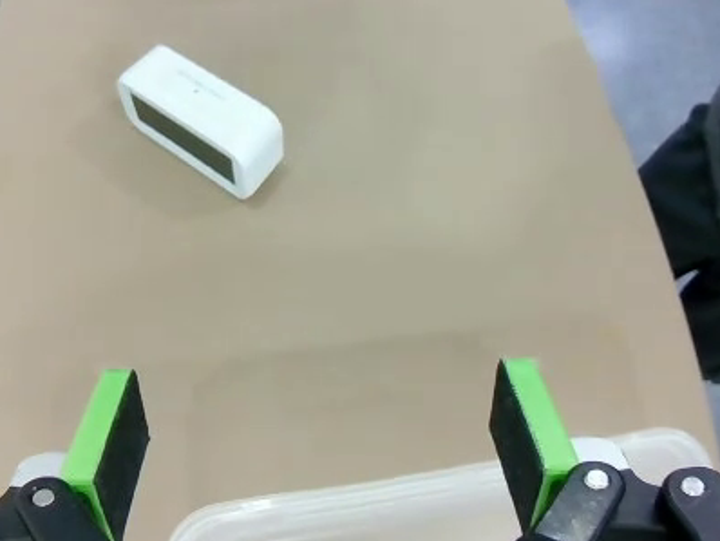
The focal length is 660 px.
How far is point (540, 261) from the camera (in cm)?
50.5
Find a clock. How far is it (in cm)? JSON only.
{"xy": [199, 120], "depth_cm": 48.2}
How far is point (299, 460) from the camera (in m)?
0.44
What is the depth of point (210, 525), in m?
0.33
